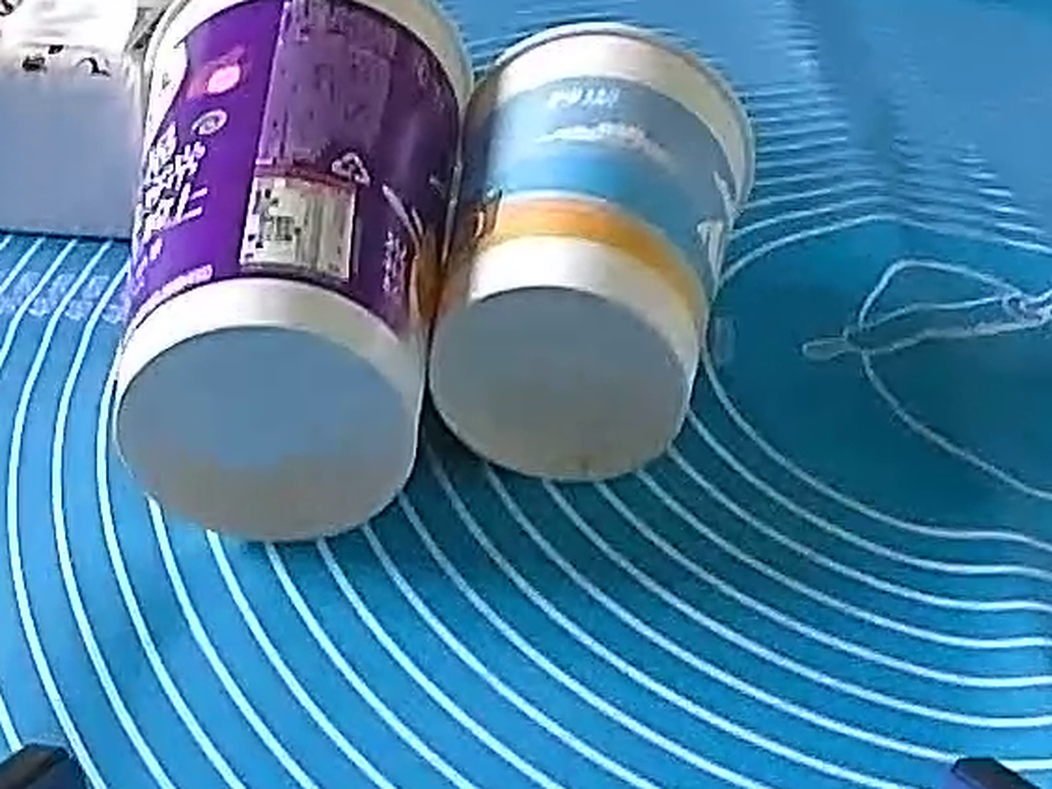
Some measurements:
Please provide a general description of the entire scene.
Two printed paper cups, one mainly purple and the other blue and white with an orange band, rest side by side on a blue surface patterned with curved white lines. A thin, light-coloured cord lies to the right, and part of a whitish object is visible at the upper left. Dark tips, apparently belonging to the gripper, appear at the two lower corners.
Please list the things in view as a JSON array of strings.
["purple cup", "blue-and-white cup with an orange band", "thin light-coloured cord", "whitish object at the upper left", "blue surface with curved white lines", "dark gripper tips"]
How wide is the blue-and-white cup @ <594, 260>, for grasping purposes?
51 mm
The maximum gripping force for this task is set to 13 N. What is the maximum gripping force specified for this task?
13 N
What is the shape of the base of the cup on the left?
Round
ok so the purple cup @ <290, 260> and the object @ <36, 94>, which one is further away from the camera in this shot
the object @ <36, 94>
